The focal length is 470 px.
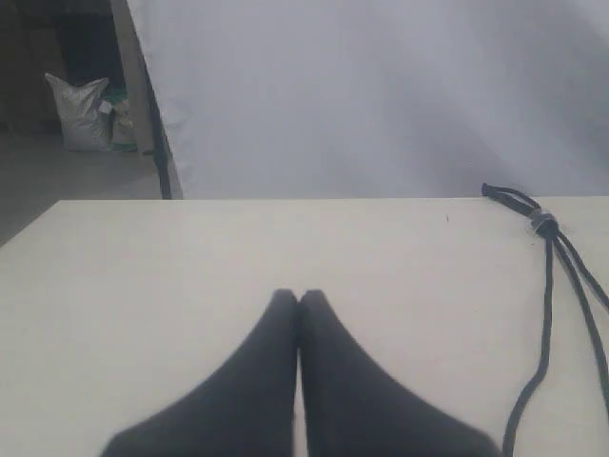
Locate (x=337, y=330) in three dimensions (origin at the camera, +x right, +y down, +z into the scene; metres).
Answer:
(0.007, 0.024, 0.092)

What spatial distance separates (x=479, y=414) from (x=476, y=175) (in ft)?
2.32

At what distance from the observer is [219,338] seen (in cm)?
44.4

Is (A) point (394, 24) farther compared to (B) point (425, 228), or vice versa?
(A) point (394, 24)

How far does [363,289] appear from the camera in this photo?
485mm

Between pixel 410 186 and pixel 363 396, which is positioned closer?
pixel 363 396

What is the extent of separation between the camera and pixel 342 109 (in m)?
0.95

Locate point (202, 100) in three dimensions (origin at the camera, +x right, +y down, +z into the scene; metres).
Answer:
(-0.220, -0.234, 1.026)

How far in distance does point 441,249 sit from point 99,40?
367.8 centimetres

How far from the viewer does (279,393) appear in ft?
0.23

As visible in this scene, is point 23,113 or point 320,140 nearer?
point 320,140

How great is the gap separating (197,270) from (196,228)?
0.11 metres

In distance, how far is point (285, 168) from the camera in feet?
3.40

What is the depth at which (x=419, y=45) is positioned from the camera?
2.886 ft

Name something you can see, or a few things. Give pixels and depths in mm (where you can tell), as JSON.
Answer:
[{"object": "white sack", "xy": [81, 109], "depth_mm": 3673}, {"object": "cord", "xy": [544, 222]}]

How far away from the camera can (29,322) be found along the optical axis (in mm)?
473

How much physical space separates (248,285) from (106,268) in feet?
0.60

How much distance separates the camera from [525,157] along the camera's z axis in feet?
3.08
